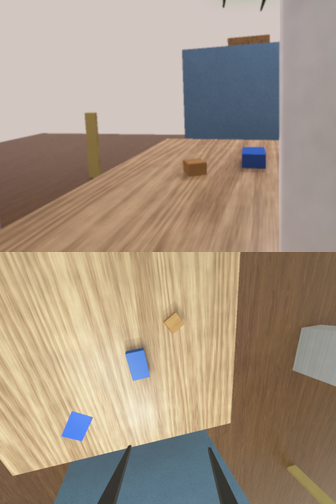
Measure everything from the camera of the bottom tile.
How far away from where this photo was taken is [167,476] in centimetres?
65.5

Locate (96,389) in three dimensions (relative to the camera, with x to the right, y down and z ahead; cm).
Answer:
(-17.9, 3.0, 40.6)

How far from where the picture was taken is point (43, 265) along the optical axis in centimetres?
29.6

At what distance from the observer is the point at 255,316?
1141mm

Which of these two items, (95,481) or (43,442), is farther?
(95,481)

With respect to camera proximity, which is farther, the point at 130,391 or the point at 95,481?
the point at 95,481

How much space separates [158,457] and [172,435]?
0.992 feet

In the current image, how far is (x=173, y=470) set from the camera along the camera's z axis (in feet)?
2.220

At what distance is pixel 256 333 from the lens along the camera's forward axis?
1192 mm

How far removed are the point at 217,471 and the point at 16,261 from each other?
1.458 ft

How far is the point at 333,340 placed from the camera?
1.060 m

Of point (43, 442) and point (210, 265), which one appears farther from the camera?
point (43, 442)

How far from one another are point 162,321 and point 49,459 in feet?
1.603

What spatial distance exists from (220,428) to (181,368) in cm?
125.1

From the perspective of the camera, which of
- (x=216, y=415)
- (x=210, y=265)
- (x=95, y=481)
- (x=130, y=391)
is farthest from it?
(x=95, y=481)

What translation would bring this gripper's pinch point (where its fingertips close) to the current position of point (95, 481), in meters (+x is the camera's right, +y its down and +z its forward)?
(-0.304, 0.371, 0.531)

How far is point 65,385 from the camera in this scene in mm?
386

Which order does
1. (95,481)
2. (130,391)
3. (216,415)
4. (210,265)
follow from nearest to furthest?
(210,265)
(130,391)
(216,415)
(95,481)

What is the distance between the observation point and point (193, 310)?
14.94 inches

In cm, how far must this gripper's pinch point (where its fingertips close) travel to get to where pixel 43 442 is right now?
45.7

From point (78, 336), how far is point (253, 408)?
153.3cm

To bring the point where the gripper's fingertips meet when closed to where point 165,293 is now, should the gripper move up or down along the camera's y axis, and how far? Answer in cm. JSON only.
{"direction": "up", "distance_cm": 24.7}

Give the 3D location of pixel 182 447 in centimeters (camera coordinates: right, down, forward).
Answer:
(7.0, 33.8, 77.7)

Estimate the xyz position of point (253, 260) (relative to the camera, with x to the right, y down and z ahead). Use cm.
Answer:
(52.7, -72.9, 99.7)

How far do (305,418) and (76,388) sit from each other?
2131mm

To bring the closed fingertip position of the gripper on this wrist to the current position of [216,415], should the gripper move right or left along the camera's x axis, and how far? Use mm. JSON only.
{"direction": "right", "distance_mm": 155}

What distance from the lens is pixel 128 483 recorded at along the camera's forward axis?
25.49 inches
